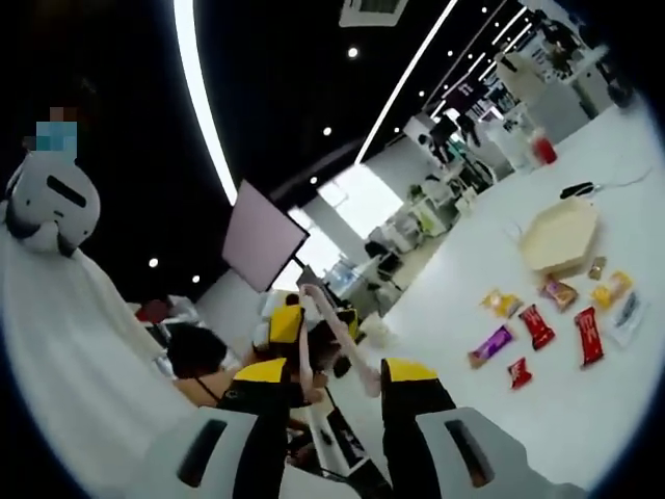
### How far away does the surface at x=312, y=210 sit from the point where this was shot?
524 cm.

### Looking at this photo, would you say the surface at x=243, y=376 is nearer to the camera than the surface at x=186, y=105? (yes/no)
Yes.

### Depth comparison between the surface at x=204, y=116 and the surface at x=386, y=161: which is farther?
The surface at x=386, y=161.

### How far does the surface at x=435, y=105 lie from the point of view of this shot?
453 cm.

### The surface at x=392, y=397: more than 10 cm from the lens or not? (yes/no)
No.

